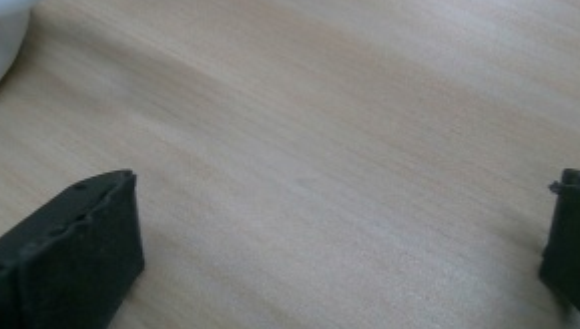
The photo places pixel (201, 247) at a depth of 4 inches.
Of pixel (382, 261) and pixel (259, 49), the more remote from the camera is pixel (259, 49).
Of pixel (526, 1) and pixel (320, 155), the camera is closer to pixel (320, 155).
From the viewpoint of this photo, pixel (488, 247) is 4 inches away.
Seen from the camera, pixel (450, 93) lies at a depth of 5 inches.
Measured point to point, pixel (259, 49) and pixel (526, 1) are 3 inches apart.
